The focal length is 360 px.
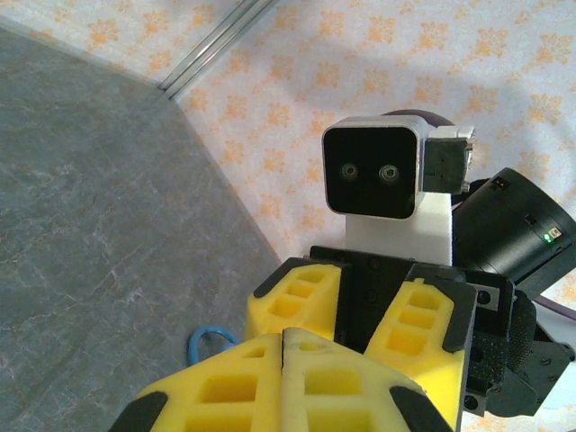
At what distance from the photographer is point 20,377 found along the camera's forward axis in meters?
0.234

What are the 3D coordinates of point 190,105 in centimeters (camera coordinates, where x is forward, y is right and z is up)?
(78.3, -20.7, 24.6)

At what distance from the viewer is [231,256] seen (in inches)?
21.96

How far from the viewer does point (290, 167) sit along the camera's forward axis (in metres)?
0.725

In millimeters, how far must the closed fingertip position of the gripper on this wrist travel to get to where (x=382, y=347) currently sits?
29

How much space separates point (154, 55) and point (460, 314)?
72.7cm

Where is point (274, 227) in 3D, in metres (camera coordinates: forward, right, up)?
(0.747, -0.018, -0.022)

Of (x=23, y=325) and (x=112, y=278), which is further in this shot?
(x=112, y=278)

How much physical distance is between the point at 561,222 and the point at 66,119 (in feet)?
1.609

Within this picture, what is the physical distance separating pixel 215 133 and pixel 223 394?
29.30 inches

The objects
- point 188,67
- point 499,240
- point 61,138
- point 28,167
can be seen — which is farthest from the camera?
point 188,67

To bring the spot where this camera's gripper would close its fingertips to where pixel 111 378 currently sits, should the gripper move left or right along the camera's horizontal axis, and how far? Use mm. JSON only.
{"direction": "left", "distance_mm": 141}

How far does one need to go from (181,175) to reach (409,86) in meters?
0.438

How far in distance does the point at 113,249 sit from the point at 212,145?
17.81 inches

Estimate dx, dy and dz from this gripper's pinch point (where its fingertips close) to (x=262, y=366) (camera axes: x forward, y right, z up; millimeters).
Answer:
(-22, -5, 4)

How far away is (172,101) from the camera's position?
30.46 inches

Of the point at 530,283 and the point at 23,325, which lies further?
the point at 23,325

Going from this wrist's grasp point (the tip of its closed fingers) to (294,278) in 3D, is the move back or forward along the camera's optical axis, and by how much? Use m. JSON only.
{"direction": "forward", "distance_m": 0.051}

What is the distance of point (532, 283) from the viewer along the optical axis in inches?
8.22

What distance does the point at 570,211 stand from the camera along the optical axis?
585 millimetres

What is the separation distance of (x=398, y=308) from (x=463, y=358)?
26 millimetres

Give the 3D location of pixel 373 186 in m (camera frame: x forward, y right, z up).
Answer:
(0.157, 0.040, 0.013)

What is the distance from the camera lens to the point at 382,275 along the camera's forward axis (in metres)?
0.160

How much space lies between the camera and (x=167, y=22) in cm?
63.0

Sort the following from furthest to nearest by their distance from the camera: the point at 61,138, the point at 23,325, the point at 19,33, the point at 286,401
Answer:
the point at 19,33 → the point at 61,138 → the point at 23,325 → the point at 286,401

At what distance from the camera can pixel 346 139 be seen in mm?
154

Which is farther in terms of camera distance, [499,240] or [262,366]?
[499,240]
